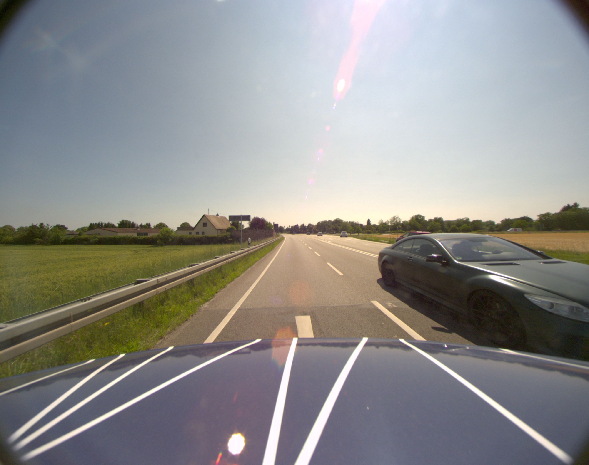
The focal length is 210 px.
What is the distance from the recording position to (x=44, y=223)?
5833 centimetres

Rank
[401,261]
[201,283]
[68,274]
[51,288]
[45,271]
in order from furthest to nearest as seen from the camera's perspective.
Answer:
[45,271] > [68,274] > [51,288] > [201,283] > [401,261]

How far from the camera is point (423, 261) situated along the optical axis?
5.51 meters

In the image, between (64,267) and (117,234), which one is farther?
(117,234)

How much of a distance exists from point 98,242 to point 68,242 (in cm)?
1180

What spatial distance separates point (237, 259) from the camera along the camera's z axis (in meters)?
9.42

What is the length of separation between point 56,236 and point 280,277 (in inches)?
2999

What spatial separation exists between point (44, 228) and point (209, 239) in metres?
50.9

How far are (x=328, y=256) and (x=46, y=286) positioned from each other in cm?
1366

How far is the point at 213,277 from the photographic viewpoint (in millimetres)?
6706

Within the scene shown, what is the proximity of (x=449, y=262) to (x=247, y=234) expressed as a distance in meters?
39.1

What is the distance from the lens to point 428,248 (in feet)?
16.9

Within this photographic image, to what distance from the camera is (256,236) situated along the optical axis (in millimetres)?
40828

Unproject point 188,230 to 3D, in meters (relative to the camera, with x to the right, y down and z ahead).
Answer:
(-32.50, -1.34, 62.74)

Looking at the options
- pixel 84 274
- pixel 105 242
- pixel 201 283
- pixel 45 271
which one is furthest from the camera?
pixel 105 242

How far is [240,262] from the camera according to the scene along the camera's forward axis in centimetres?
1028

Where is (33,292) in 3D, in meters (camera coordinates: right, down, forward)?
(-9.76, 2.15, 7.71)

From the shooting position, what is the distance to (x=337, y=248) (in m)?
19.4

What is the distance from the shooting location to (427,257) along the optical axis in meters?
5.65

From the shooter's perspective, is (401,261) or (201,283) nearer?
(401,261)

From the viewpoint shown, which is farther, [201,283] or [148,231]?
[148,231]

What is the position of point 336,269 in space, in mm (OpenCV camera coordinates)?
(1847, 1547, 9313)

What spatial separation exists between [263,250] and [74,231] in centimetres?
8908
